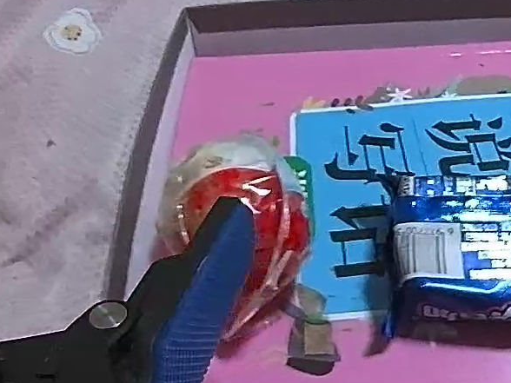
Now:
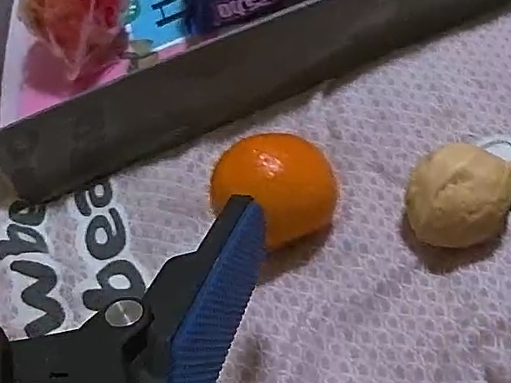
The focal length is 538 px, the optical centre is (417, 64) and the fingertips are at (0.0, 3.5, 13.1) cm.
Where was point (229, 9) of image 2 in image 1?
[437, 313]
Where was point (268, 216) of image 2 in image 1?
out of view
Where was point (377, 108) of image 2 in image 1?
out of view
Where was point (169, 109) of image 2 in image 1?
out of view
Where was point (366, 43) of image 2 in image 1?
out of view
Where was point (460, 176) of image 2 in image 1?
out of view
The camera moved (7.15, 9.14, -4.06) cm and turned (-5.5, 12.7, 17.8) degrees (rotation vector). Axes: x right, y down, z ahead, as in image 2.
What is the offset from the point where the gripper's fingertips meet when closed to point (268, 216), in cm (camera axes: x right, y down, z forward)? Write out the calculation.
Same point in image 1: out of view, so can't triangulate
Estimated depth ≈ 14.4 cm
Right of the camera ≈ -4.2 cm
Down from the camera ≈ 4.3 cm
Offset = (right, down, depth) − fingertips = (-4.2, 4.3, 14.4) − (0.0, 3.5, 13.1) = (-4.2, 0.8, 1.3) cm
Between the fingers? maybe
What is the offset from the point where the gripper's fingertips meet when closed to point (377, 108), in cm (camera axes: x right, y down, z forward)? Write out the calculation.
Same point in image 1: out of view, so can't triangulate
Estimated depth ≈ 19.4 cm
Right of the camera = (x − centre x) × depth ÷ focal length = (377 − 417) × 19.4 ÷ 538 = -1.4 cm
Down from the camera = (y − centre y) × depth ÷ focal length = (108 − 64) × 19.4 ÷ 538 = 1.6 cm
Offset = (right, down, depth) − fingertips = (-1.4, 1.6, 19.4) − (0.0, 3.5, 13.1) = (-1.4, -1.9, 6.3) cm
Between the fingers? no
